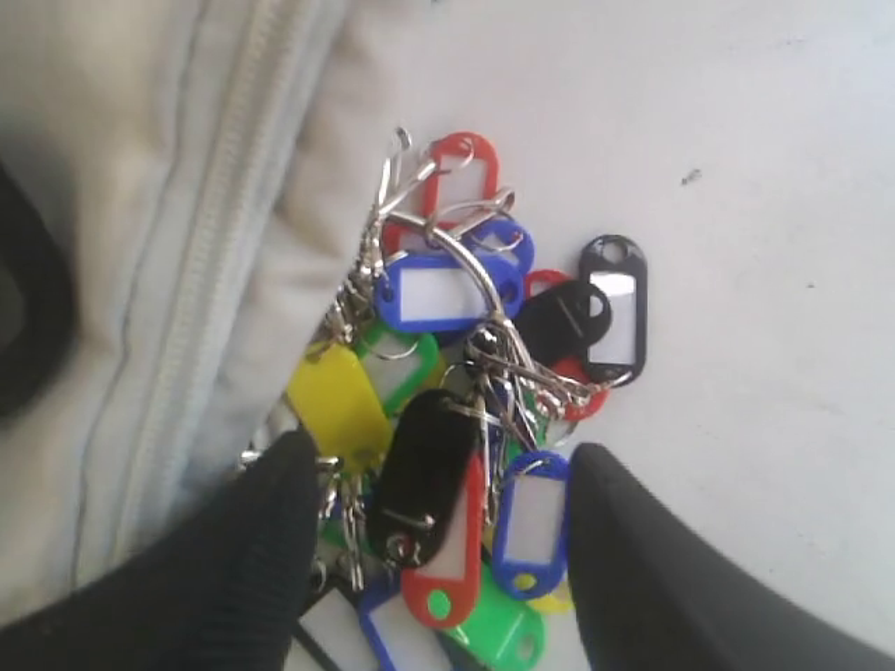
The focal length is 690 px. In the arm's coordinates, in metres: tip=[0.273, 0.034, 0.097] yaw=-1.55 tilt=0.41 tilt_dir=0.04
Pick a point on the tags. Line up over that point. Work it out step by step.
Tags: pixel (431, 297)
Going straight down, the gripper lands at: (441, 438)
Offset right in the image ≈ -0.004 m
Offset up in the image ≈ 0.039 m
Image right, in the arm's axes = (cos(yaw), sin(yaw)) = (cos(-1.55), sin(-1.55)) = (0.021, -1.000)
Image up, in the arm's axes = (-sin(yaw), cos(yaw)) = (1.000, 0.021)
Move = offset right · image right + offset up · image up = -0.004 · (0.021, -1.000) + 0.039 · (1.000, 0.021) = (0.039, 0.005) m
Goal = tip + move = (0.273, 0.034) + (0.039, 0.005) = (0.312, 0.039) m
Length of the move = √(0.039² + 0.005²) = 0.039 m
Already lined up (within 0.02 m)? 0.039 ≥ 0.02, so no
